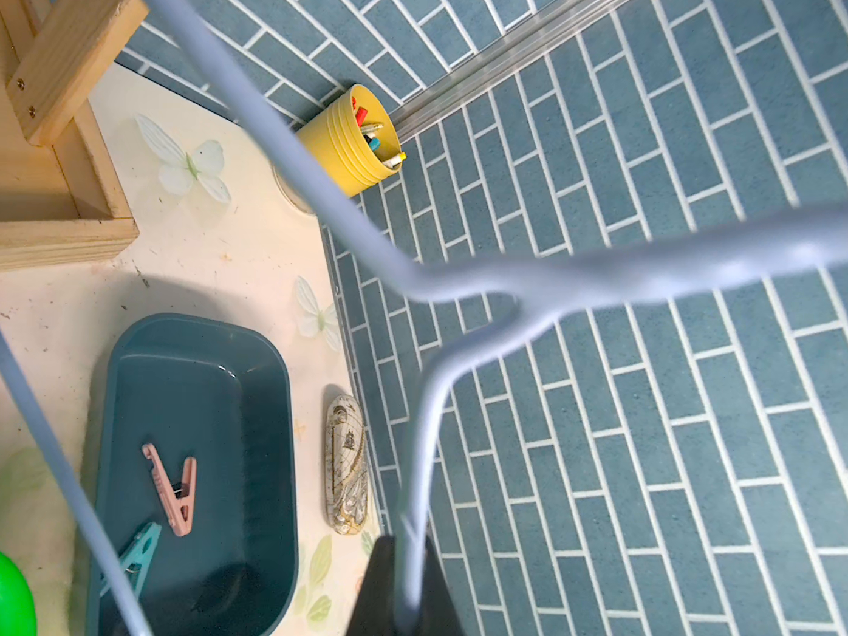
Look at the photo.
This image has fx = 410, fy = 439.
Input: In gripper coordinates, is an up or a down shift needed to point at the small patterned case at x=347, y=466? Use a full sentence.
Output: For pointing at the small patterned case at x=347, y=466, the required vertical shift in the tool frame is down.
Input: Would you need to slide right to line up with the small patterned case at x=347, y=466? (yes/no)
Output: No
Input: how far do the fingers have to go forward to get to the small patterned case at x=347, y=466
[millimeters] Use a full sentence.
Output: To be level with the small patterned case at x=347, y=466, the gripper must still advance 303 millimeters.
